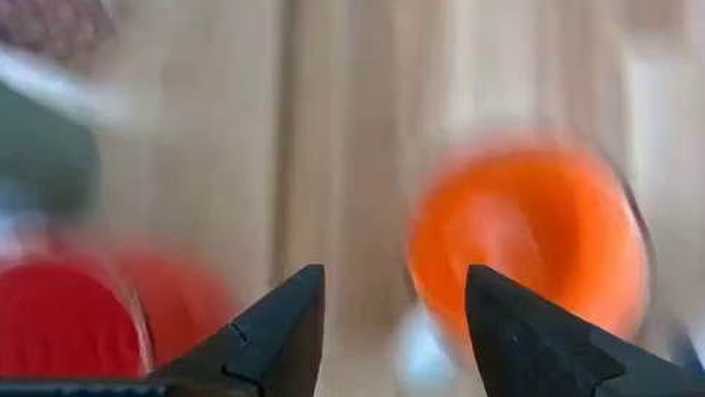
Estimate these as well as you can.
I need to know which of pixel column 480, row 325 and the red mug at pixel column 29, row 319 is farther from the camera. the red mug at pixel column 29, row 319
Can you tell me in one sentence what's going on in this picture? A blurry view past two dark gripper fingers shows a round orange object on the right and a red object on the left, over a wood-like surface.
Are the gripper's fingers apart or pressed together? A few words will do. Apart, with a gap between them
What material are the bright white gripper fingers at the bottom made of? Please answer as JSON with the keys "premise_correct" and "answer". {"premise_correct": false, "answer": "The gripper fingers are black, not bright white, and I can't tell for sure what they're made of."}
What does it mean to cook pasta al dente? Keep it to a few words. Cooked but still firm to bite
